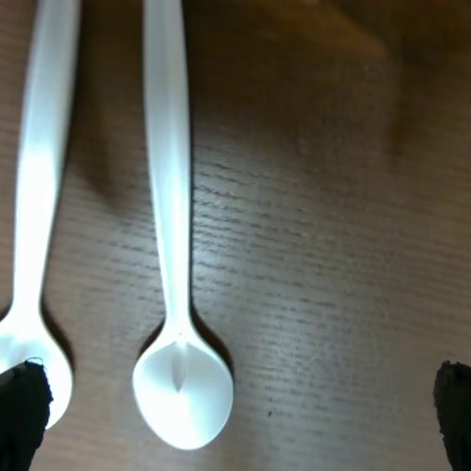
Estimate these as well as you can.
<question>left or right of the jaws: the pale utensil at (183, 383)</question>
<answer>Left.</answer>
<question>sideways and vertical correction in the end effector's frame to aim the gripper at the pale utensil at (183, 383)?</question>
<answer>Left by 19 millimeters, then down by 46 millimeters.</answer>
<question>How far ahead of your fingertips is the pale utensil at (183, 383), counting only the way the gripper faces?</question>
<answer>46 millimeters.</answer>
